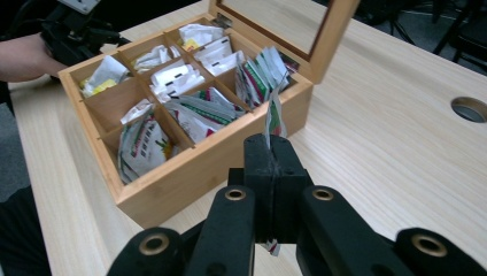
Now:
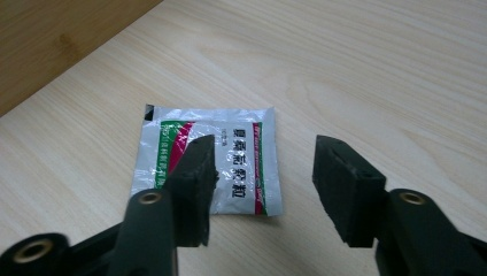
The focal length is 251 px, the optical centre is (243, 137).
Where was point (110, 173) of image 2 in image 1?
out of view
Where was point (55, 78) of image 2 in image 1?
[198, 199]
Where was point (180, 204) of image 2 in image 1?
on the gripper
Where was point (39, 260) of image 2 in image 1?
on the gripper
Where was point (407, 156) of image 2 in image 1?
out of view
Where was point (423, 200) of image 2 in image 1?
on the gripper
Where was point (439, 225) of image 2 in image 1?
on the gripper
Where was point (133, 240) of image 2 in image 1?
on the gripper
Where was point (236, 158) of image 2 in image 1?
out of view
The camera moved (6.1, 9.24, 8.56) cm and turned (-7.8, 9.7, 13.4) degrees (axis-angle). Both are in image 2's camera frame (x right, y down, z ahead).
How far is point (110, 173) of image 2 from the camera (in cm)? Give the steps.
Same point in image 1: out of view, so can't triangulate
Estimated depth ≈ 15.3 cm
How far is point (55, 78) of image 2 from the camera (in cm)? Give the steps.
Same point in image 1: (198, 199)
Lens distortion: small
Corrected for the turn = (198, 199) rotated by (7.8, -9.7, -13.4) degrees = (167, 179)
Disparity in x = 167 - 55 = 112 px
Pixels from centre = 167 - 243 = -76 px
Depth = (focal length * move right - pixels from centre * move ahead) / disparity = (251 * 6.1 - (-76) * 8.56) / 112 = (1531.1 - (-650.56)) / 112 = 2181.66 / 112 = 19.5 cm
